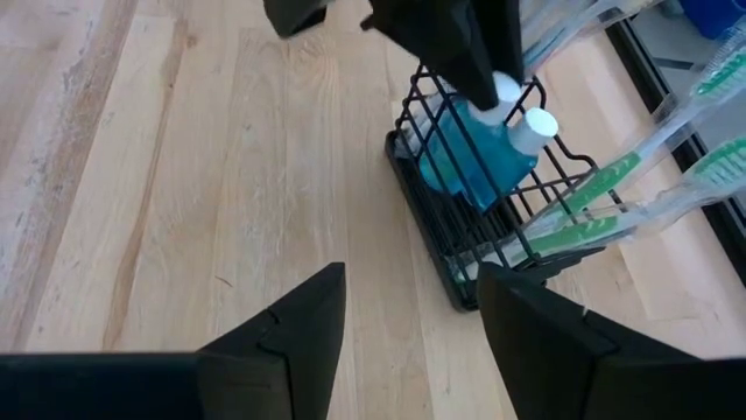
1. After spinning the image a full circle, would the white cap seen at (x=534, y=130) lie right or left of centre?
Right
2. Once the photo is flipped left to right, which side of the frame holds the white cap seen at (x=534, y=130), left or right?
Left
